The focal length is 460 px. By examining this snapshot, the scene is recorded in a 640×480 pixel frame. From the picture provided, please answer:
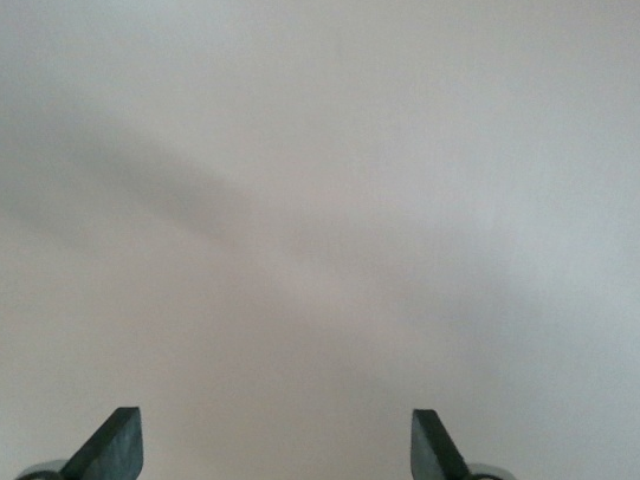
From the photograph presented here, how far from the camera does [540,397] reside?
0.346 m

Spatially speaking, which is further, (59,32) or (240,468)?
(240,468)

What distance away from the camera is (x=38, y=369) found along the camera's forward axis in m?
0.316

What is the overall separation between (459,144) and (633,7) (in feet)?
0.398

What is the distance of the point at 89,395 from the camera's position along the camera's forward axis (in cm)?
32.4

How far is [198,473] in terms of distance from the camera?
13.70 inches

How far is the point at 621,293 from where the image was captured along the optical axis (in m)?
0.326

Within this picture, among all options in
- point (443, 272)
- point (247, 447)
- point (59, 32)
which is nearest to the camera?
point (59, 32)

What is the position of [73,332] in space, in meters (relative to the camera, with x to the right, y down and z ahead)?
(-0.172, 0.065, 0.310)

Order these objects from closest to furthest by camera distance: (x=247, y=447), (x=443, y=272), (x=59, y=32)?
(x=59, y=32), (x=443, y=272), (x=247, y=447)

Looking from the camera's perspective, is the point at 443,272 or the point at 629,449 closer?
the point at 443,272

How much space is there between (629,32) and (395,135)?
0.484 feet

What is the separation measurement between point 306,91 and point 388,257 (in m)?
0.118

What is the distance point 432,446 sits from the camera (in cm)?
12.3

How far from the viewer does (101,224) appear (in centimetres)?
29.1

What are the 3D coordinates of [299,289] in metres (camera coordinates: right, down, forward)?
(-0.014, 0.034, 0.311)

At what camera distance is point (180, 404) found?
0.330m

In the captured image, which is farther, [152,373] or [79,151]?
[152,373]

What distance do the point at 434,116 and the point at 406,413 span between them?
215 millimetres

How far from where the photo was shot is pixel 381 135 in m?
0.288

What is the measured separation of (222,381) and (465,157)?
0.226 m

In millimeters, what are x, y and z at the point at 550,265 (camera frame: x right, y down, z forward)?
(158, 18, 317)

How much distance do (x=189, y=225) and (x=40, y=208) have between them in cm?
9.5
